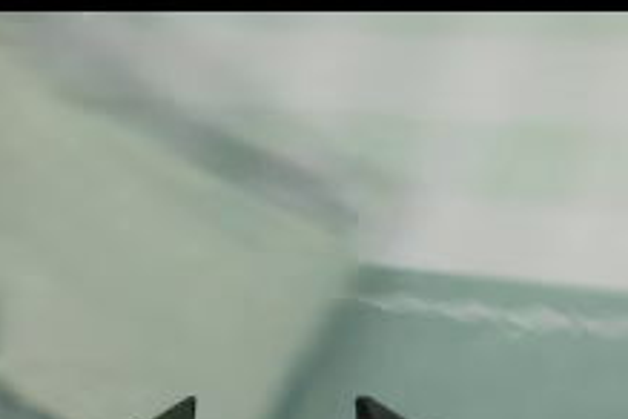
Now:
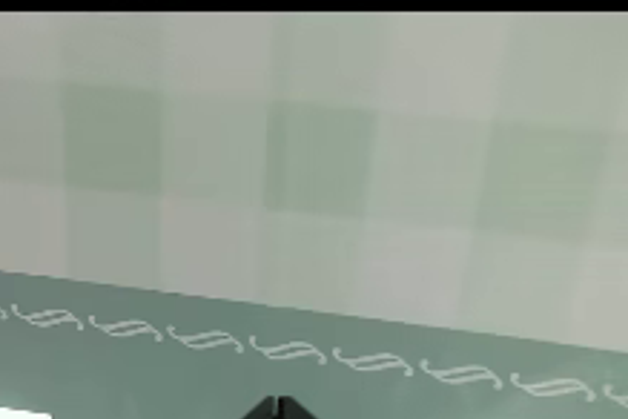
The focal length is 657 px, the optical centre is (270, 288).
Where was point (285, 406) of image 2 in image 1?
on the gripper
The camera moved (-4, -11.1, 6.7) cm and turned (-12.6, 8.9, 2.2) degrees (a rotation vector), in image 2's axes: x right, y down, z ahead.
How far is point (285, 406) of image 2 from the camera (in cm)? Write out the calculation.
In image 1: it moves with the camera, so can't triangulate
Estimated depth ≈ 18.6 cm
